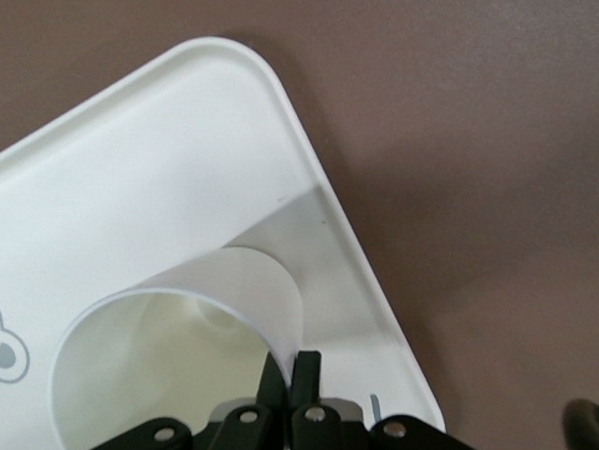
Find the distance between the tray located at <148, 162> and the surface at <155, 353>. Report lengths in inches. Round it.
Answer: 3
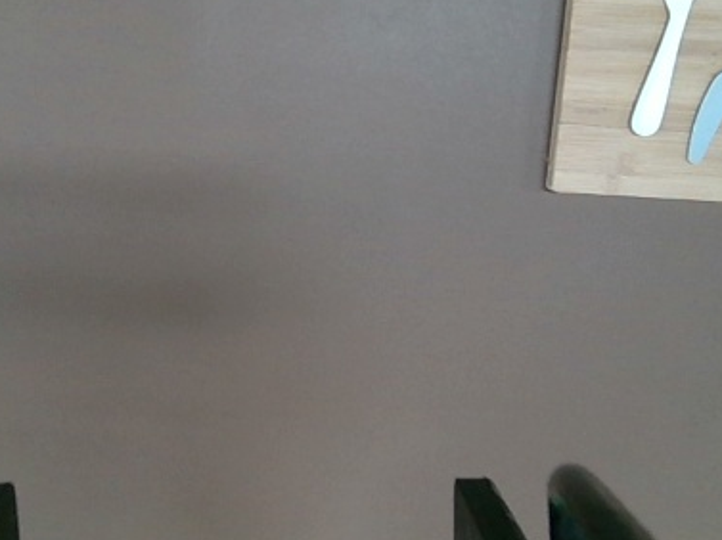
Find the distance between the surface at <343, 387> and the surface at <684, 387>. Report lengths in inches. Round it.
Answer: 12
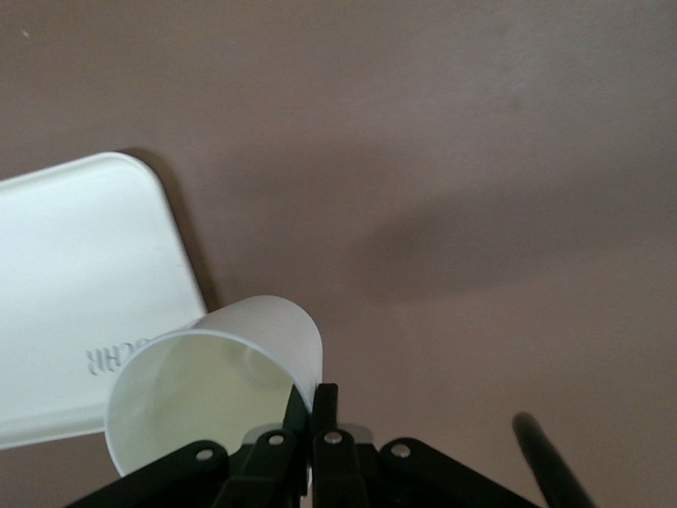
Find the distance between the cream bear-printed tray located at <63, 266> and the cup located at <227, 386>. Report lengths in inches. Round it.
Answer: 8
